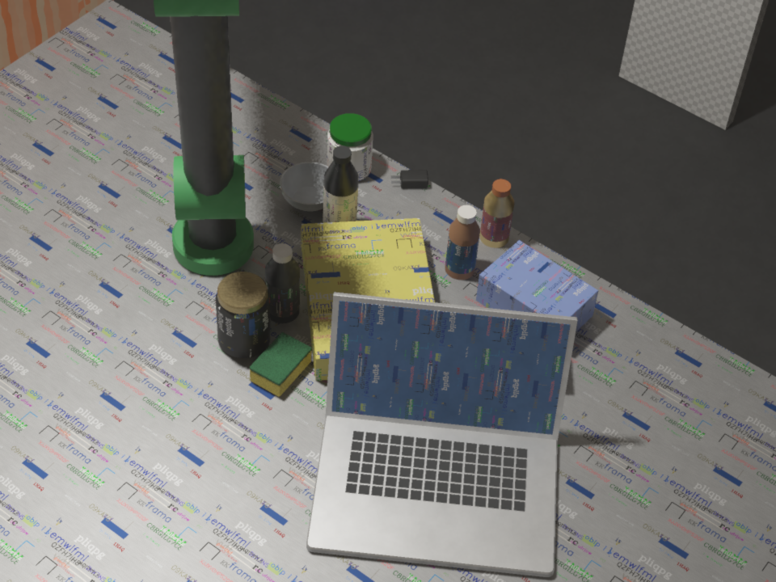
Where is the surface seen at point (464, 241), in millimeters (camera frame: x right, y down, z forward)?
(123, -80, 2443)

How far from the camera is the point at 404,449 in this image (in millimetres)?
2266

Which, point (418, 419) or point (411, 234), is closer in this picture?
point (418, 419)

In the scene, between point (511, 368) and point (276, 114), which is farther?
point (276, 114)

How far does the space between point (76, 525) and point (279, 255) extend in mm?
508

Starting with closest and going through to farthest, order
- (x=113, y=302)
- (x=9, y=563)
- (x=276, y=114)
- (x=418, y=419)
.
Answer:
(x=9, y=563) → (x=418, y=419) → (x=113, y=302) → (x=276, y=114)

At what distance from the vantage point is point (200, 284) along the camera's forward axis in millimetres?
2480

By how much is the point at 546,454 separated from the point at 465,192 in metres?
1.412

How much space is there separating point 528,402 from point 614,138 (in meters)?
1.625

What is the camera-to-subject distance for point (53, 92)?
9.083 ft

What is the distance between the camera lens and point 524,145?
146.43 inches

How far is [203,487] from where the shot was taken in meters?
2.219

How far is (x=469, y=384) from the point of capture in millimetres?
2251

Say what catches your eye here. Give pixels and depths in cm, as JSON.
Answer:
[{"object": "charger", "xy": [412, 179], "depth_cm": 263.4}]

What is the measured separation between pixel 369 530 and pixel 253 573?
0.580ft

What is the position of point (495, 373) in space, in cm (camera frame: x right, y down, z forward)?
(15.8, 12.2, 223.8)

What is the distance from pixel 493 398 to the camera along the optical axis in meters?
2.261

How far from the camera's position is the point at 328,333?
235.3 cm
